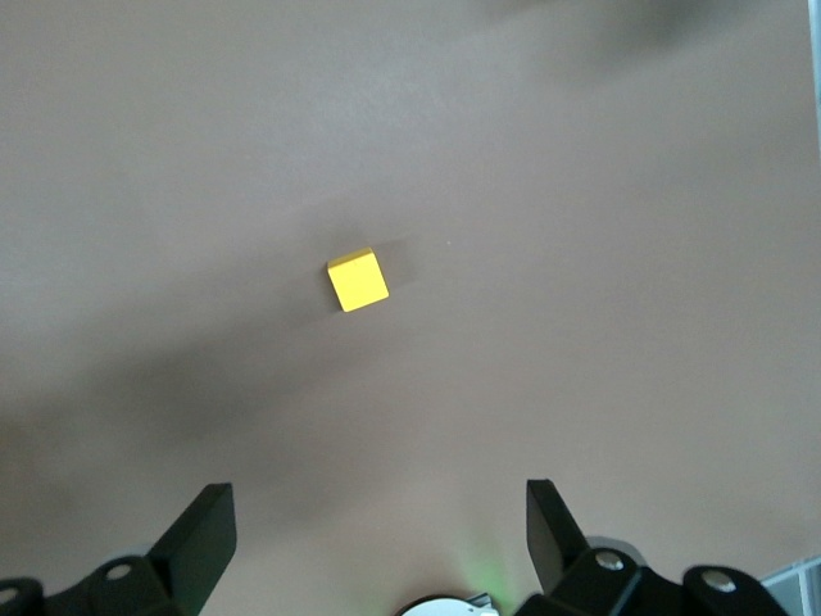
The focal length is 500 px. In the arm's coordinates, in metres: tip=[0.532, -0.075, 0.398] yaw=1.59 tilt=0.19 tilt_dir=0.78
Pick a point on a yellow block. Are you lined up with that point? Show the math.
Yellow block: at (354, 272)
Where the gripper would land: (352, 280)
Gap right in the image: about 0.003 m
Gap up in the image: about 0.008 m
Image right, in the arm's axes = (cos(yaw), sin(yaw)) = (cos(1.59), sin(1.59)) = (-0.019, 1.000)
Image up, in the arm's axes = (-sin(yaw), cos(yaw)) = (-1.000, -0.019)
Move = gap right * image right + gap up * image up = 0.003 * (-0.019, 1.000) + 0.008 * (-1.000, -0.019) = (-0.008, 0.003) m
Target = tip + move = (0.532, -0.075) + (-0.008, 0.003) = (0.524, -0.072) m
Distance to move = sqrt((-0.008)^2 + 0.003^2) = 0.009 m
Lined up (within 0.02 m)? 0.009 < 0.02, so yes
